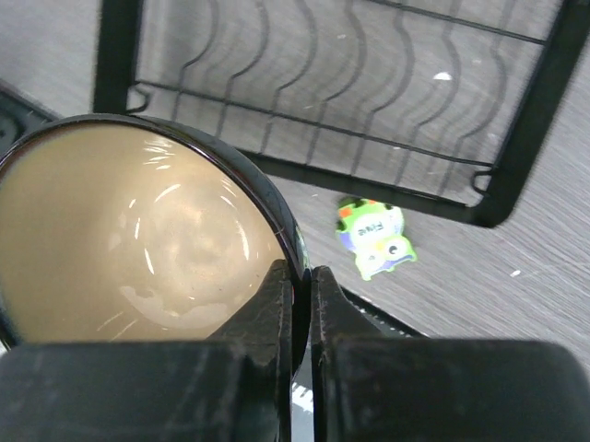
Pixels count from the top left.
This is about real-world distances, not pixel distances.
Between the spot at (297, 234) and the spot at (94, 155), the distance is 8 centimeters.
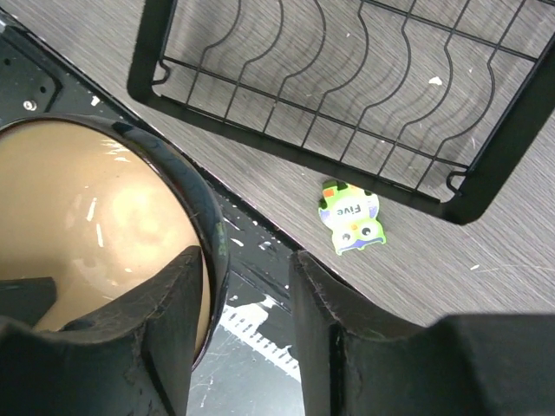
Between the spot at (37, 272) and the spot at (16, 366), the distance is 18 centimeters.
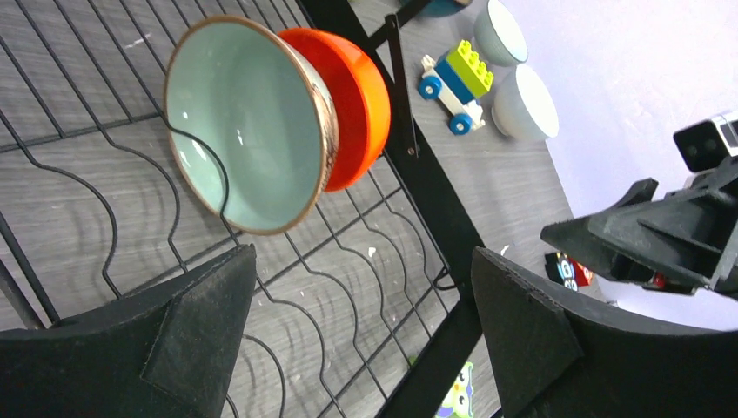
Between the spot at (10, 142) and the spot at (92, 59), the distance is 7 centimeters.
